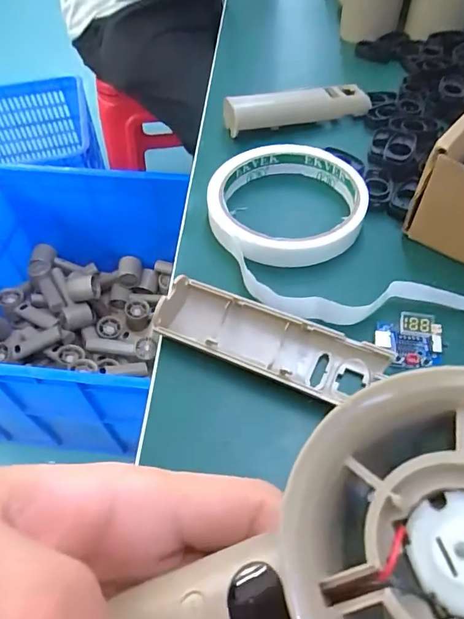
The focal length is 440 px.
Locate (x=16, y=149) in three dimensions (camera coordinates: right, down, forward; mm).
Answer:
(-622, -461, 1268)

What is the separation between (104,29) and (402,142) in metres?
0.71

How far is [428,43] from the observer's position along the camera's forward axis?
365 mm

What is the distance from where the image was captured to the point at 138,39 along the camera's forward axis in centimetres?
80.2

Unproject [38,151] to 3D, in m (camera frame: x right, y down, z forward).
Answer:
(-0.565, -0.463, 1.287)

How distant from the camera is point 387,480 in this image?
0.08 meters

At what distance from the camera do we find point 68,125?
4.130 ft

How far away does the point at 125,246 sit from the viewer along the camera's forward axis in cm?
102.8

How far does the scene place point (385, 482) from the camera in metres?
0.08

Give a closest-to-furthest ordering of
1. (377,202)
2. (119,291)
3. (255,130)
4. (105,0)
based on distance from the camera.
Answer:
(377,202) → (255,130) → (105,0) → (119,291)

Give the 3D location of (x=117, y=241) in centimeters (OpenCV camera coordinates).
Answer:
(-26.5, -15.7, 101.7)

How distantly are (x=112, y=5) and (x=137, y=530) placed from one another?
90.7 cm

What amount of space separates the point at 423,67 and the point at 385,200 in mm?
154

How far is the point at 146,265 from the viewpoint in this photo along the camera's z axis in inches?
41.84

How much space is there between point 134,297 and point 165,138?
20.28 inches

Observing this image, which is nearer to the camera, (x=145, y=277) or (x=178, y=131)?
(x=178, y=131)

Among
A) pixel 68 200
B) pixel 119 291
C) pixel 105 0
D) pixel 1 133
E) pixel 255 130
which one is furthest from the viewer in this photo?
pixel 1 133

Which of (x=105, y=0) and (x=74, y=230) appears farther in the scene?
(x=74, y=230)

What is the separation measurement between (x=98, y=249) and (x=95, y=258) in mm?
30

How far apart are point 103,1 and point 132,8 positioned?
0.06m

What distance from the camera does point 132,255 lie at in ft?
3.43

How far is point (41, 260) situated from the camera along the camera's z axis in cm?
103.0

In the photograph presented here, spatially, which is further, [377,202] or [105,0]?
[105,0]
